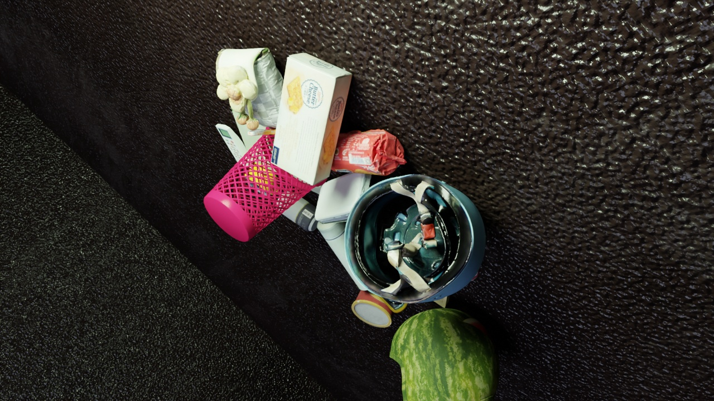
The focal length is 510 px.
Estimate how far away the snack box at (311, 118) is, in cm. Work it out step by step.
Edge pixels: (322, 60), (295, 177)
True size across the line of sight ≈ 21.4 cm
Apparent size = √((322 - 295)² + (177 - 60)²) = 120 px
Distance from the camera = focal length · true size / apparent size = 510 · 21.4 / 120 = 91.0 cm
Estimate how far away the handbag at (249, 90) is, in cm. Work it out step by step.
Edge pixels: (250, 48), (250, 131)
True size across the line of sight ≈ 15.9 cm
Apparent size = 131 - 48 = 83 px
Distance from the camera = focal length · true size / apparent size = 510 · 15.9 / 83 = 97.7 cm
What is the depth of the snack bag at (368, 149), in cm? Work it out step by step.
Edge pixels: (334, 154), (406, 161)
True size across the line of sight ≈ 13.3 cm
Apparent size = √((406 - 334)² + (161 - 154)²) = 72 px
Distance from the camera = focal length · true size / apparent size = 510 · 13.3 / 72 = 94.2 cm
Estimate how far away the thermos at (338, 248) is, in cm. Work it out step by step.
Edge pixels: (318, 222), (365, 290)
True size across the line of sight ≈ 21.2 cm
Apparent size = √((365 - 318)² + (290 - 222)²) = 83 px
Distance from the camera = focal length · true size / apparent size = 510 · 21.2 / 83 = 130.3 cm
